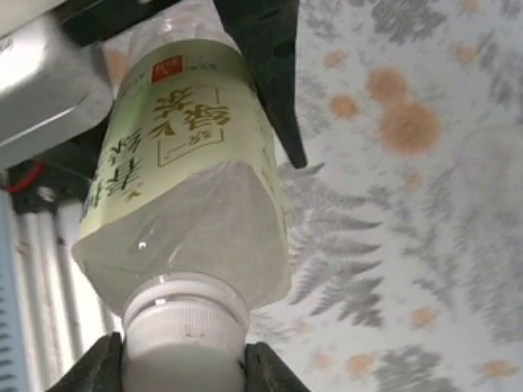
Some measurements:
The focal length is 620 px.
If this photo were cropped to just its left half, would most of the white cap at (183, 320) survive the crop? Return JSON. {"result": "yes"}
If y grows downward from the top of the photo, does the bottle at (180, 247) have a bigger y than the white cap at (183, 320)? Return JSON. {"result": "no"}
